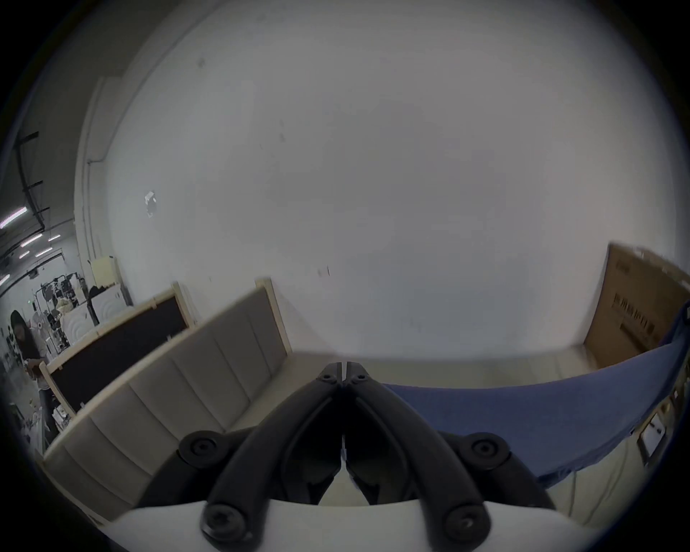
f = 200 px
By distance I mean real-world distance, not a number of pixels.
Calculate the distance from the point at (x=331, y=150) to the point at (x=447, y=302). Roughly is fine. Tell me briefly.
Roughly 66 cm.
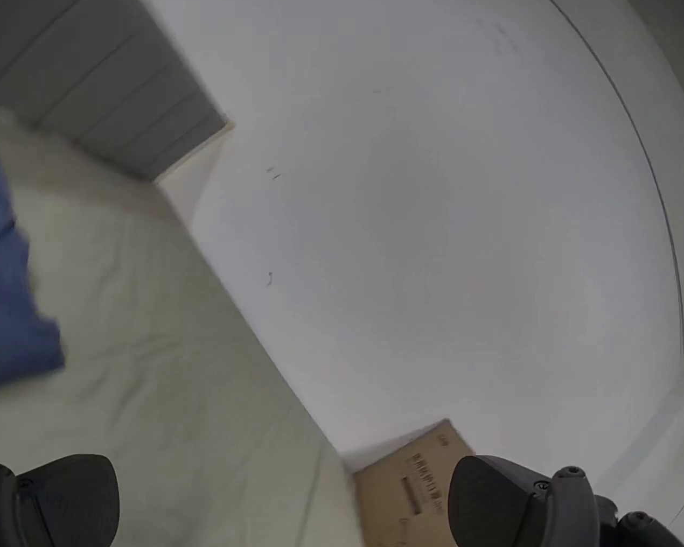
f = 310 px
Calculate the distance from the point at (x=160, y=433) to the point at (x=418, y=282). Roughly is fine. Tell me briefly.
Roughly 103 cm.
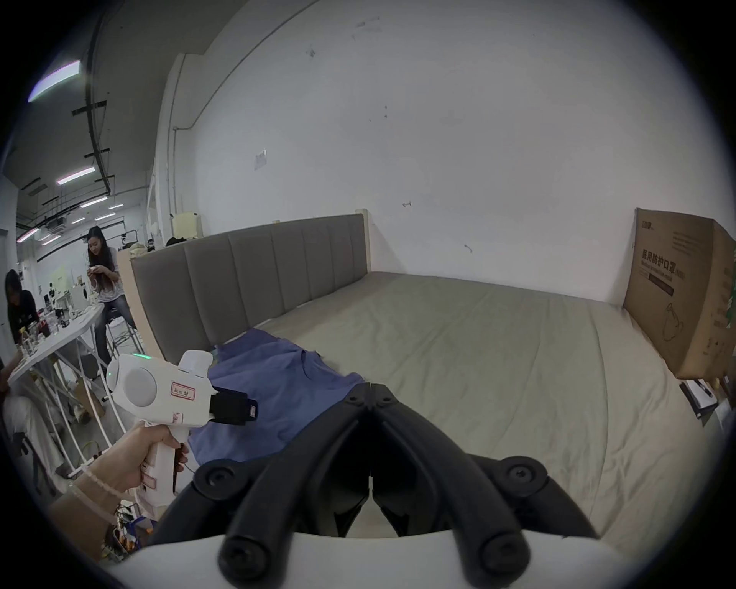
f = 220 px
Calculate the distance from the point at (x=271, y=438) to the point at (x=478, y=172). Roughly is fine. Tell me briefly.
Roughly 121 cm.
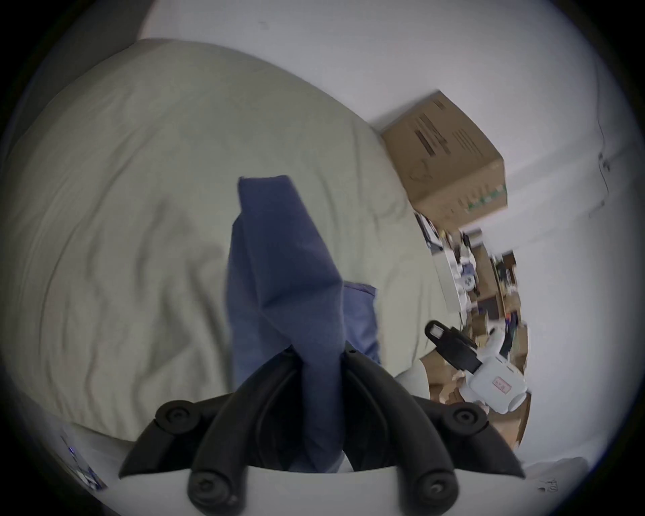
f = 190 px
Calculate the distance from the point at (x=215, y=256) to the point at (x=467, y=305). Roughly is fine. Tell me briefly.
Roughly 107 cm.
